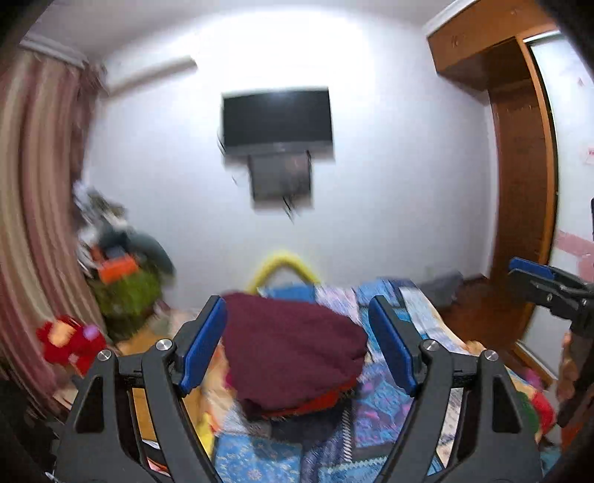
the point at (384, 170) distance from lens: 1.54 meters
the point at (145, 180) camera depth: 1.39 meters
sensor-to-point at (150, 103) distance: 1.25 meters
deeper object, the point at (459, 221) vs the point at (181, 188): The point at (459, 221)
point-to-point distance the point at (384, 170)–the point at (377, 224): 0.41 meters
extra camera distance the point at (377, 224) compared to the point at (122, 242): 0.48 meters
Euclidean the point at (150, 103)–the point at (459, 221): 2.79 meters
